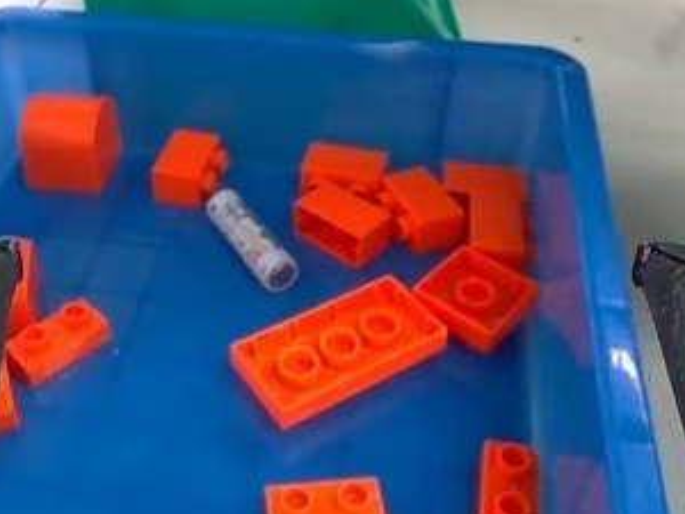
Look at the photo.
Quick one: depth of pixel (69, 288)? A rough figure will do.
Around 0.30 m
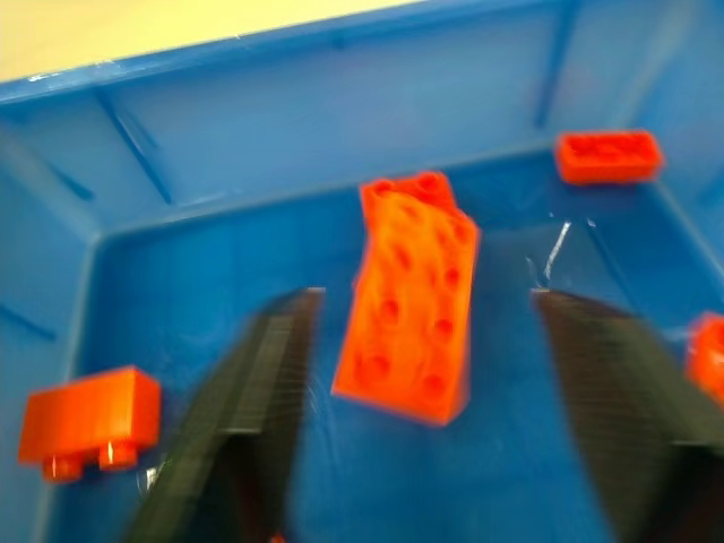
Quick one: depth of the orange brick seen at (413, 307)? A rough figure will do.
Around 0.13 m
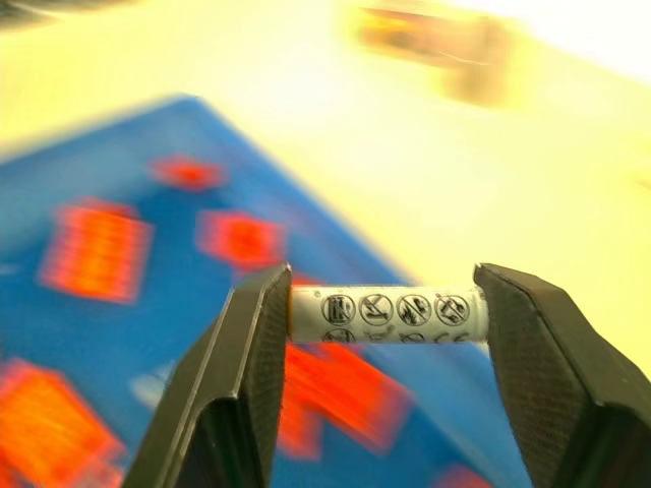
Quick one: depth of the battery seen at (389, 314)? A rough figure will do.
Around 0.09 m
